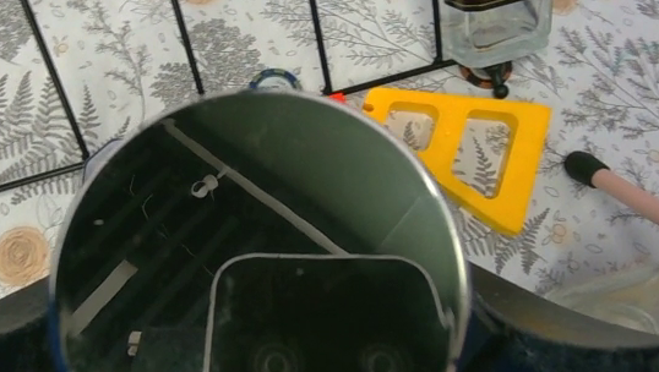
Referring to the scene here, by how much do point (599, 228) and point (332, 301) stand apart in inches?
13.72

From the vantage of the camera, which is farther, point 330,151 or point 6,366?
point 330,151

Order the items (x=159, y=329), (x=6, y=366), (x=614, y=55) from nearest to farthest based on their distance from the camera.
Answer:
(x=6, y=366), (x=159, y=329), (x=614, y=55)

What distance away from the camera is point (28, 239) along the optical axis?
13.40 inches

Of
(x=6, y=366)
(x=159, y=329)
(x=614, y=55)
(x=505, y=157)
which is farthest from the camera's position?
(x=614, y=55)

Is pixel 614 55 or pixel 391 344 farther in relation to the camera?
pixel 614 55

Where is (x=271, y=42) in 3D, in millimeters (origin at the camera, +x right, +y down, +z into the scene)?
(-45, -110, 399)

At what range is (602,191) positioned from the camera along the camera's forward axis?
15.20 inches

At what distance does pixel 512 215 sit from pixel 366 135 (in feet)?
0.946

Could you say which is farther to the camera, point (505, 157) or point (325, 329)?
point (505, 157)

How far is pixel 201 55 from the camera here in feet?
1.281

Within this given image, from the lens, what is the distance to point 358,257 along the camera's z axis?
0.084 meters

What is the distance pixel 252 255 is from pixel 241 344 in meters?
0.014

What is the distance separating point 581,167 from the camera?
1.219 ft

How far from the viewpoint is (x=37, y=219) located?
344 mm

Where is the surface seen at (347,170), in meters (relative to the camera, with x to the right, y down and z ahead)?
(0.003, -0.003, 0.094)

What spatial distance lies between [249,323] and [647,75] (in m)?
0.433

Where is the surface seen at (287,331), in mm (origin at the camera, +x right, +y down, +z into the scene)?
(-6, 21, 78)

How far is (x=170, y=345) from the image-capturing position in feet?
0.265

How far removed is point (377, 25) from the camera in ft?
1.346

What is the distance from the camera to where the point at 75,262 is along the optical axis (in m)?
0.084

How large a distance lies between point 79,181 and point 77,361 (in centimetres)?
30.9
